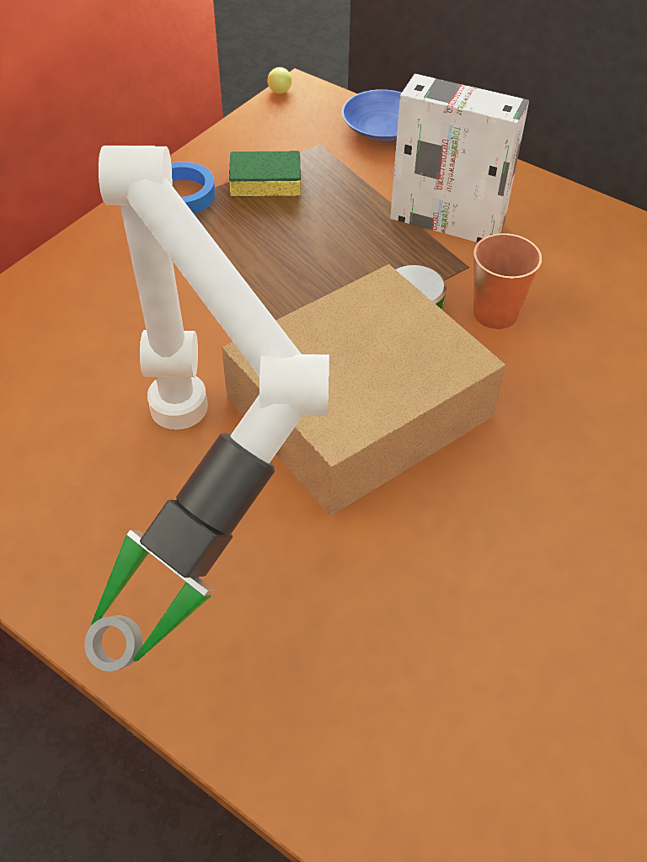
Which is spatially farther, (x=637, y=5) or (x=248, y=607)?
(x=637, y=5)

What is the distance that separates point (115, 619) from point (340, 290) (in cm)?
53.3

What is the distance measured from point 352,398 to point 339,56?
2.68 m

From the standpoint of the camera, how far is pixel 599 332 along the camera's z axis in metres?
1.26

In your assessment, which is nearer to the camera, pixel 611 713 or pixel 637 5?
pixel 611 713

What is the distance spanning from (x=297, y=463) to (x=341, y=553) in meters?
0.12

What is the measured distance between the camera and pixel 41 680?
6.122 feet

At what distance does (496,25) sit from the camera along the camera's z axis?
5.225ft

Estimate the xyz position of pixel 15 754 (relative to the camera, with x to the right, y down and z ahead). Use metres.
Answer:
(-0.589, 0.620, 1.772)

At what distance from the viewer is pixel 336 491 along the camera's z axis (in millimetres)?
1037

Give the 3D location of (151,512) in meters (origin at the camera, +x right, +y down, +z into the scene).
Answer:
(-0.199, 0.094, 1.071)

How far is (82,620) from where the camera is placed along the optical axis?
38.72 inches

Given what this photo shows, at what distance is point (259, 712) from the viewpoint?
3.025 feet

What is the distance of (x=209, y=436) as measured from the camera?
3.746 feet

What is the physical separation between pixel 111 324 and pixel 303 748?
64.1 centimetres

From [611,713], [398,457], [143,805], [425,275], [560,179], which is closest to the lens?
[611,713]

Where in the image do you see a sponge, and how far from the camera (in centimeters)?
(264,173), 141.9 centimeters

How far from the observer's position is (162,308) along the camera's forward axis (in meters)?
1.00

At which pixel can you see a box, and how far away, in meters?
(376, 385), 1.068 meters
